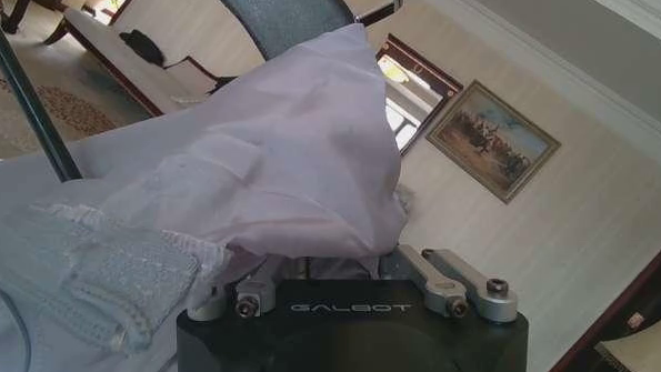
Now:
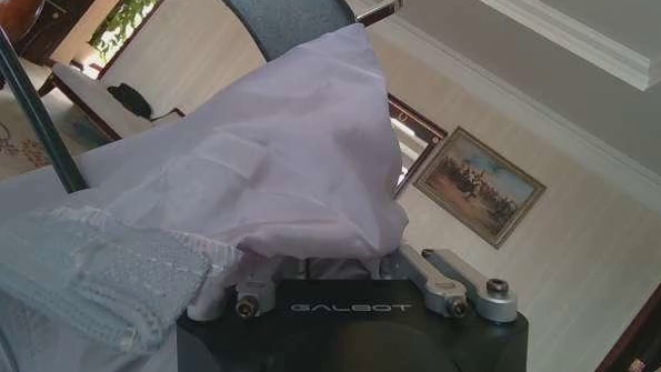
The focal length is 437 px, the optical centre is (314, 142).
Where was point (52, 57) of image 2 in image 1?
[64, 1]
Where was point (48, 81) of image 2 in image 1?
[60, 27]
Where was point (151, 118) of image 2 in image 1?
[164, 65]
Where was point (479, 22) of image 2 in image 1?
out of view
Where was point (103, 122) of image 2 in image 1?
[117, 69]
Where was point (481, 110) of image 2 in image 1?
[499, 63]
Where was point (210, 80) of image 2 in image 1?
[223, 28]
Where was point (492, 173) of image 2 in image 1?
[506, 129]
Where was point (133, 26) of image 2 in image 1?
out of view
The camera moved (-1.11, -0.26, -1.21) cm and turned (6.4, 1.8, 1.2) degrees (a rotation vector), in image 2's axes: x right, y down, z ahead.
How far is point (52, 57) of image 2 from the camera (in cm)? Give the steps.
In image 1: (64, 1)
Lens distortion: small
Without the rotation = (64, 1) rotated by (-6.4, -1.8, -1.2) degrees = (51, 56)
Parallax in x = 51 - 52 = -1 px, too small to triangulate
Depth: about 486.4 cm
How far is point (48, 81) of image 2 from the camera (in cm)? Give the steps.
In image 1: (60, 27)
Lens distortion: small
Without the rotation = (60, 27) rotated by (-6.4, -1.8, -1.2) degrees = (45, 82)
Parallax in x = 45 - 48 = -3 px, too small to triangulate
Depth: about 365.4 cm
